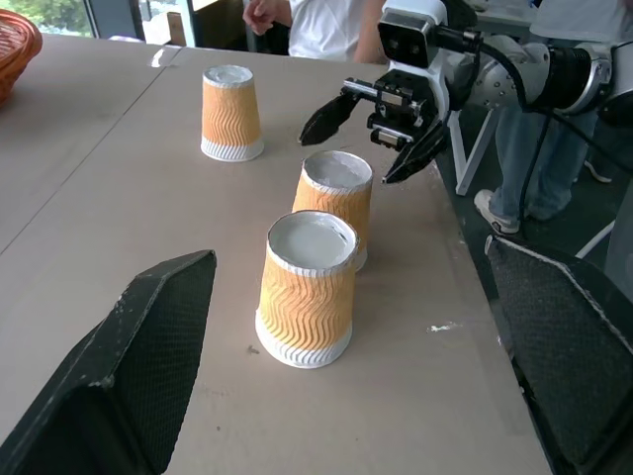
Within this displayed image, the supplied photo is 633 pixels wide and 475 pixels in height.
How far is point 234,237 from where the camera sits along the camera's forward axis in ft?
1.157

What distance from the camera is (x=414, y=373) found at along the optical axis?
0.270 metres

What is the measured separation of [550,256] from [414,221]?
318mm

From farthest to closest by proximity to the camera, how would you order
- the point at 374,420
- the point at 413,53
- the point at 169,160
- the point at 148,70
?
the point at 148,70 → the point at 169,160 → the point at 413,53 → the point at 374,420

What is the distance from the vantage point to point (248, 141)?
44.3cm

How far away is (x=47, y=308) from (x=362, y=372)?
0.232 m

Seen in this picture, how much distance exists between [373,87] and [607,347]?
0.302m

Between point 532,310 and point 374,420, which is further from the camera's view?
point 374,420

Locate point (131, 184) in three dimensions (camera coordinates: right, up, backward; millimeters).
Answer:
(-191, 56, -402)

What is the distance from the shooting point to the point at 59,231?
13.52 inches

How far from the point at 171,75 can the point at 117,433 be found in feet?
2.126

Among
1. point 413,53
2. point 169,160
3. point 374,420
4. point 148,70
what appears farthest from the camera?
point 148,70

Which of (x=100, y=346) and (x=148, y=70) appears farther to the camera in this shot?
(x=148, y=70)

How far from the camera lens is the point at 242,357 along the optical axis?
267 millimetres

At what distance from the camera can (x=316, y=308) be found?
0.782 feet

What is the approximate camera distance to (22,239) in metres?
0.332

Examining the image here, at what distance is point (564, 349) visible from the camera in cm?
6.7

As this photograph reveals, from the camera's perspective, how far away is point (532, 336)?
75 millimetres

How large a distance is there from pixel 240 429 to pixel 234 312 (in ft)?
0.283

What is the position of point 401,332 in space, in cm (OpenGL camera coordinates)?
(6.4, -7.0, -29.4)

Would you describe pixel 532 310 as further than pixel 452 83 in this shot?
No

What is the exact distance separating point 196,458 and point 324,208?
0.178 m

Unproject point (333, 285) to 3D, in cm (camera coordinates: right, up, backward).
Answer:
(1.0, -2.8, -23.4)
